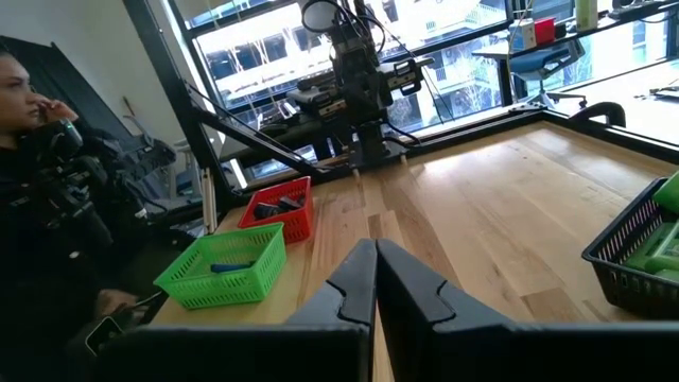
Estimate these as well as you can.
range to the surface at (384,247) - 9.5 cm
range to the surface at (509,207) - 46.1 cm
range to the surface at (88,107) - 256.1 cm
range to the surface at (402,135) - 84.8 cm
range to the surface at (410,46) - 346.5 cm
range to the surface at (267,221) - 52.2 cm
